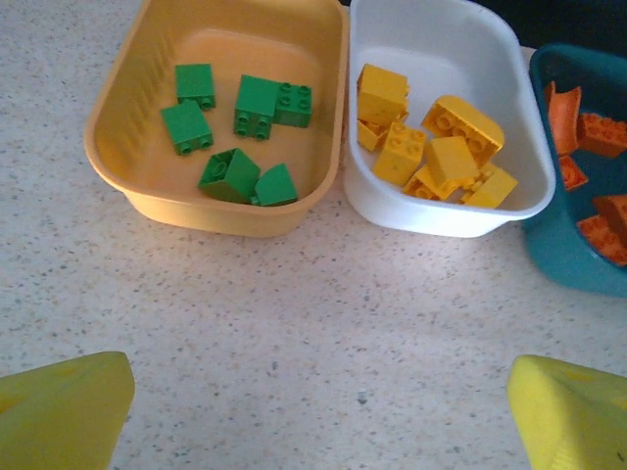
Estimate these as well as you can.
Identify the one closer to the camera: the point at x=513, y=37 or the orange tray @ x=118, y=108. Answer: In the comparison between the point at x=513, y=37 and the orange tray @ x=118, y=108, the closer to the camera is the orange tray @ x=118, y=108.
Is the point at x=423, y=336 at a shallower depth than the point at x=270, y=130? Answer: Yes
What distance is there between the orange tray @ x=118, y=108 and the white tray @ x=440, y=210? Answer: Measured in 3D, the distance from the orange tray @ x=118, y=108 to the white tray @ x=440, y=210 is 236 mm.
Please determine how far apart the point at x=270, y=130 and the point at x=438, y=171 are. Answer: A straight line from the point at x=270, y=130 to the point at x=438, y=171 would be 149 mm long.
